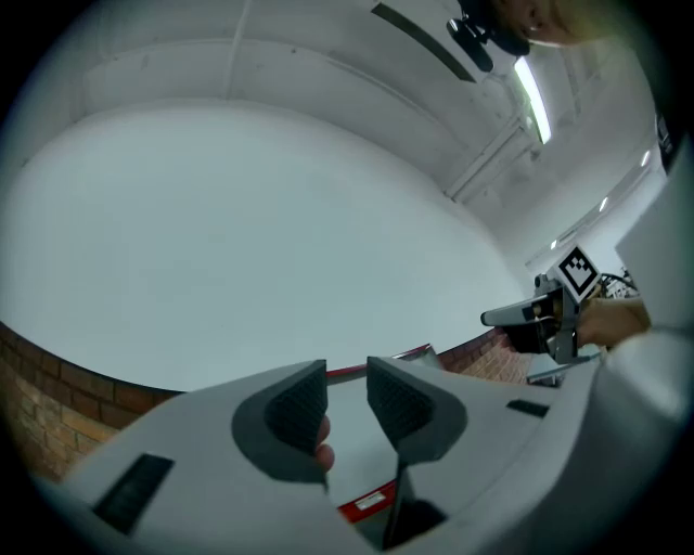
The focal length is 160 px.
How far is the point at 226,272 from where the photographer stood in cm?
26.0

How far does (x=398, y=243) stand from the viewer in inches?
22.19

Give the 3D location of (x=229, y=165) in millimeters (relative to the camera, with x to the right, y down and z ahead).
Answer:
(-367, -350, 384)

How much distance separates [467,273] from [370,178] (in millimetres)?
732

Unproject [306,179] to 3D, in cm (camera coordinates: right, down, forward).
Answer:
(-14.2, -34.1, 50.9)

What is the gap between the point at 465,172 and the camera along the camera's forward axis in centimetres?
140.7

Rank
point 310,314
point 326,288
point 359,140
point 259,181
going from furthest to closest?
point 359,140 → point 259,181 → point 326,288 → point 310,314

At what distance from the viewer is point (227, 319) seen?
0.228m

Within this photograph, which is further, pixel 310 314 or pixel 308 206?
pixel 308 206

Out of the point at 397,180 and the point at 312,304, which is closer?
the point at 312,304

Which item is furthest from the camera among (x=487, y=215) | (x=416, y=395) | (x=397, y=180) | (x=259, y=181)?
(x=487, y=215)

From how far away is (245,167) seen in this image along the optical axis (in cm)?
40.9

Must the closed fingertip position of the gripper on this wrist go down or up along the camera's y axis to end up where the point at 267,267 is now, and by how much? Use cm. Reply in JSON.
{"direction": "up", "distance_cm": 7.3}

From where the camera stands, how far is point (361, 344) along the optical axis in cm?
31.8

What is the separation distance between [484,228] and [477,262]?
173.5 centimetres

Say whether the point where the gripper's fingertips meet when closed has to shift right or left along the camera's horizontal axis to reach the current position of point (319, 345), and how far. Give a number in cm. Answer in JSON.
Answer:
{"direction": "left", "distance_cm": 5.8}

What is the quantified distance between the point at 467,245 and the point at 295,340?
1298 millimetres

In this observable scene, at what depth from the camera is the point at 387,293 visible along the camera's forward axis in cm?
42.0

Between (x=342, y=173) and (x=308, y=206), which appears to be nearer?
(x=308, y=206)

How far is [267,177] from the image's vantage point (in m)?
0.429

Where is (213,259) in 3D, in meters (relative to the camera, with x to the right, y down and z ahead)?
(-0.253, -0.033, 0.257)

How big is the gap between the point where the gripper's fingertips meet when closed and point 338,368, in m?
0.199

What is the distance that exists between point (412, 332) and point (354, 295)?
187 mm

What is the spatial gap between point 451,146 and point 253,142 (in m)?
2.083

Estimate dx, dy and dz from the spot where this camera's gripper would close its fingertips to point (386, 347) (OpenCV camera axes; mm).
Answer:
(79, 102, 230)

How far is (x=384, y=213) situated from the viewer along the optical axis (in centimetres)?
63.1

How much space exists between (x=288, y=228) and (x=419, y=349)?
0.432 metres
